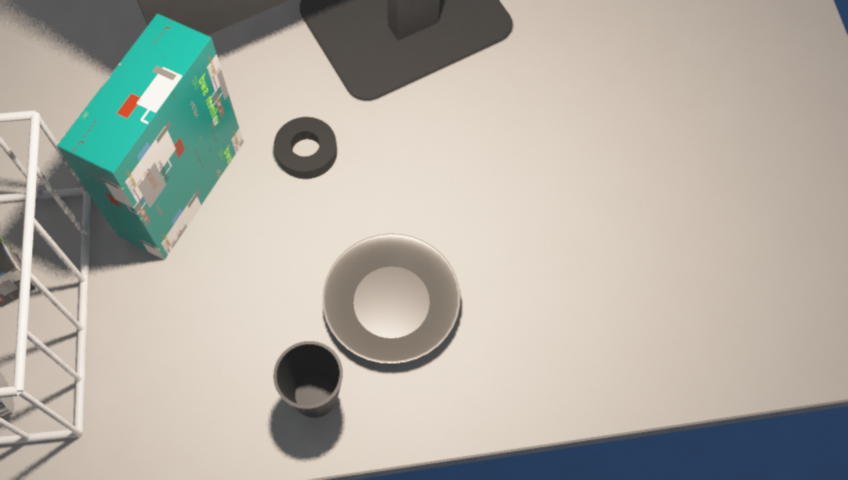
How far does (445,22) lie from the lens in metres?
1.131

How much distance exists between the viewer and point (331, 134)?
1056mm

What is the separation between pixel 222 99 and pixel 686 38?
559 millimetres

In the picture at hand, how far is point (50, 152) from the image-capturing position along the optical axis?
106.2 cm

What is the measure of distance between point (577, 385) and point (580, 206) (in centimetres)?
20.3

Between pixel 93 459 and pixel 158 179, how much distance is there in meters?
0.281

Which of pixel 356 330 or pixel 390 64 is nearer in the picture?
pixel 356 330

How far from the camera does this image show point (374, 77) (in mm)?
1098

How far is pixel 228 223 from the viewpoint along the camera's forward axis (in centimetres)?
103.0

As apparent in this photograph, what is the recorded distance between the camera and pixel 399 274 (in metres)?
1.006

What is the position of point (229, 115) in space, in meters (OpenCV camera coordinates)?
(-0.206, -0.132, 1.004)

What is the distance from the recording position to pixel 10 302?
0.988m

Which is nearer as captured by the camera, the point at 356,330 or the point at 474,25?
the point at 356,330

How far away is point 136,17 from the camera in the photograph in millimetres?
1138

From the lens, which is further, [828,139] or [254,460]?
[828,139]

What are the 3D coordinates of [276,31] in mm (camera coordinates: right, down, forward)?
(-177, -250, 1133)

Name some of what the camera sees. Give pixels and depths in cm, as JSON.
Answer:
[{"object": "plate", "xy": [391, 298], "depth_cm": 99.5}, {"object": "box", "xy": [156, 136], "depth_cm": 87.5}]

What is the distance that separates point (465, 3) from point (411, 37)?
8.2 cm
